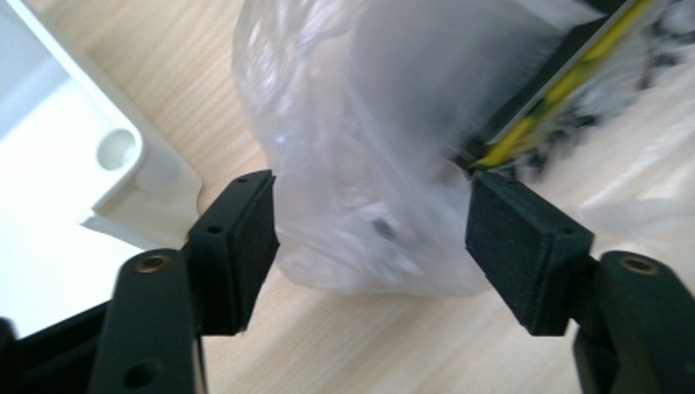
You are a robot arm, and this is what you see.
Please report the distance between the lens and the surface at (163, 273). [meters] ~0.067 m
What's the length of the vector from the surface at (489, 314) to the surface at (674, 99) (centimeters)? ~14.1 cm
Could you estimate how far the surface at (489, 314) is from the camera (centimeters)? ~16.3 cm
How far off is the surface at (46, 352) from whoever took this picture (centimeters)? ~6.1 cm
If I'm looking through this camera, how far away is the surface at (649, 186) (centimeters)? ~16.7 cm
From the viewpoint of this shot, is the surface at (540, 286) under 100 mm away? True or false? true
